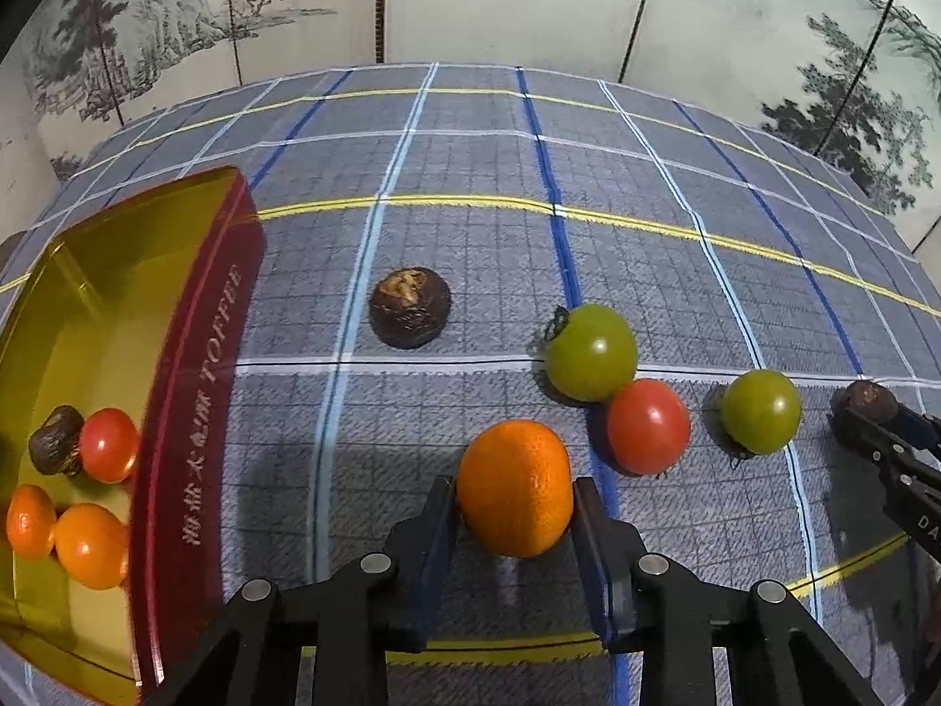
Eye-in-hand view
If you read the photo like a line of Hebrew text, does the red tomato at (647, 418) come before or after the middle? Before.
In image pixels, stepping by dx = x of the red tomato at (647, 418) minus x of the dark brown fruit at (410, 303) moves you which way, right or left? Right.
